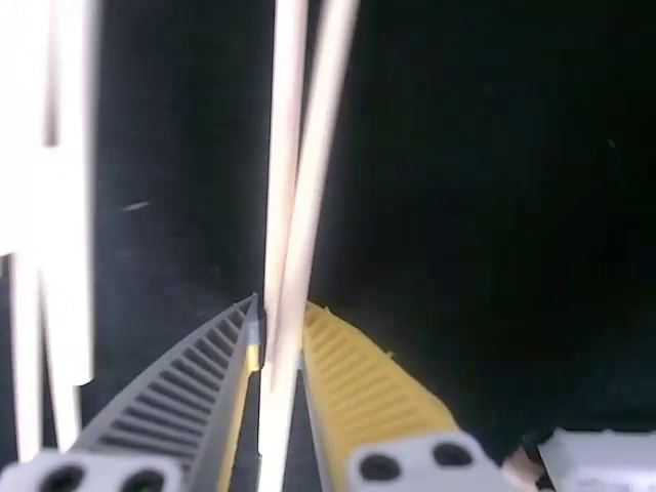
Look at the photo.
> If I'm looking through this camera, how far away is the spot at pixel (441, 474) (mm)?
The spot at pixel (441, 474) is at a depth of 71 mm.
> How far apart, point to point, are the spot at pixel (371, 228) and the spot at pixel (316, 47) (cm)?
The spot at pixel (371, 228) and the spot at pixel (316, 47) sit about 4.9 cm from each other.
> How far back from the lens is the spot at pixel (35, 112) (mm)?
From the viewpoint of this photo, the spot at pixel (35, 112) is 115 mm away.
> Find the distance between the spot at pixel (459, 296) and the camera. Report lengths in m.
In camera coordinates, the spot at pixel (459, 296) has a depth of 0.136 m.
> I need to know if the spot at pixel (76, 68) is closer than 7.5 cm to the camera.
no
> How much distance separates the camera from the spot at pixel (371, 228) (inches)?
The spot at pixel (371, 228) lies at roughly 5.1 in from the camera.
